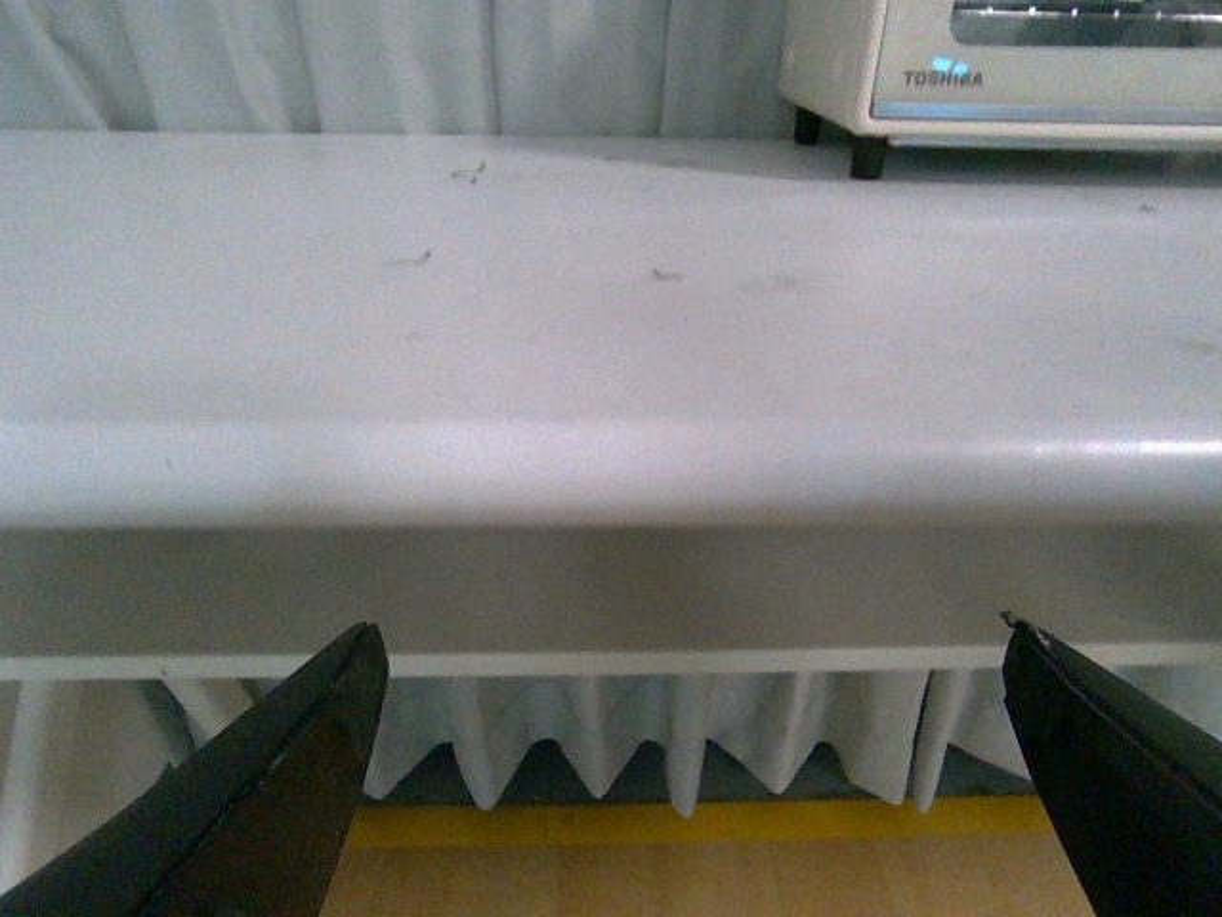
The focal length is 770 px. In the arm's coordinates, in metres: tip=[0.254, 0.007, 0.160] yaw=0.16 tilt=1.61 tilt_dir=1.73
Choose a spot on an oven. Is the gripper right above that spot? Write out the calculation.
Oven: pixel (831, 58)
Going straight down, the gripper lands at: (662, 778)
Offset right in the image ≈ 0.121 m
Offset up in the image ≈ 0.423 m
Image right, in the arm's axes = (cos(yaw), sin(yaw)) = (cos(0.16), sin(0.16)) = (0.987, 0.159)
Image up, in the arm's axes = (-sin(yaw), cos(yaw)) = (-0.159, 0.987)
Move = offset right × image right + offset up × image up = 0.121 × (0.987, 0.159) + 0.423 × (-0.159, 0.987) = (0.052, 0.437) m
Goal = tip + move = (0.254, 0.007) + (0.052, 0.437) = (0.306, 0.444) m
Length of the move = √(0.052² + 0.437²) = 0.440 m
Lined up (within 0.02 m)? 0.440 ≥ 0.02, so no
